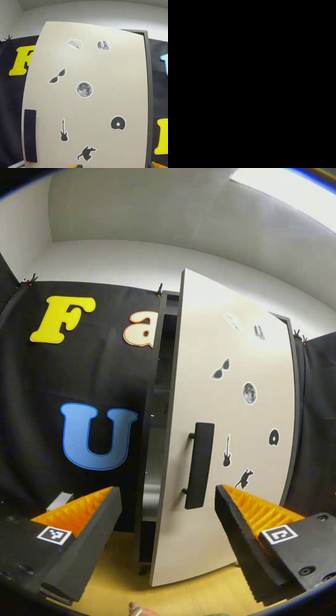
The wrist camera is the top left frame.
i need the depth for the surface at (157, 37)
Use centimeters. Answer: 98.6 cm.
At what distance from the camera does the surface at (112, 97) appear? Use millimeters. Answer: 309 mm.
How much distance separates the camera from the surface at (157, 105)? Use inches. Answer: 30.0 in.
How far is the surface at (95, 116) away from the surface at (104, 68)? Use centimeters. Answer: 13.4 cm.
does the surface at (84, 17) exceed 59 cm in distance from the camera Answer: Yes.
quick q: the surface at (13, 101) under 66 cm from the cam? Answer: No.
